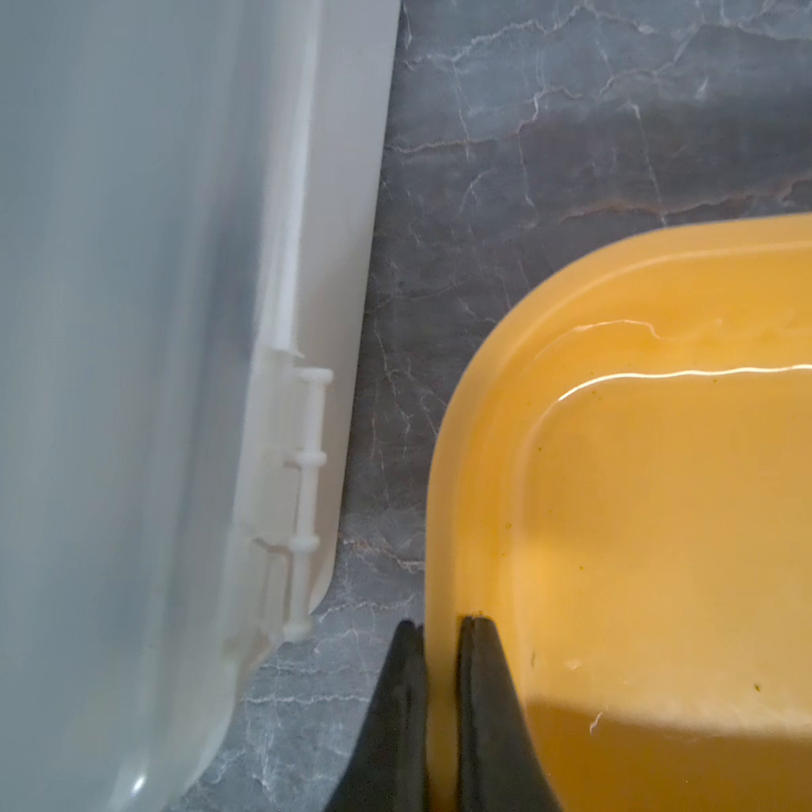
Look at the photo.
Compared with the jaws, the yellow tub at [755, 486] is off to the right.
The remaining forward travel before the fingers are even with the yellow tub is 4.2 centimeters.
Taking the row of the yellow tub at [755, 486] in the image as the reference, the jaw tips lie below it.
